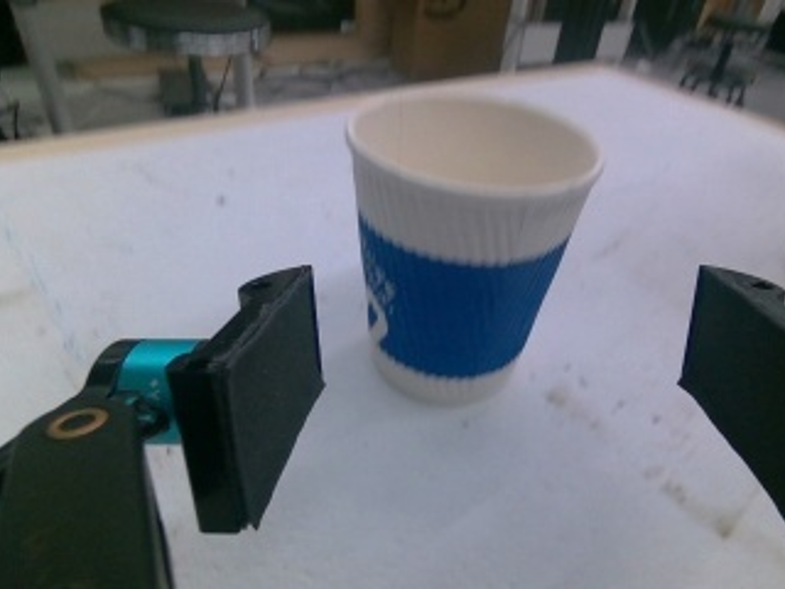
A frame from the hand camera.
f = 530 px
the single cup longest visible dimension (cm) = 10.3
sensor-to-single cup distance (cm) = 14.1
the single cup physical width (cm) = 6.5
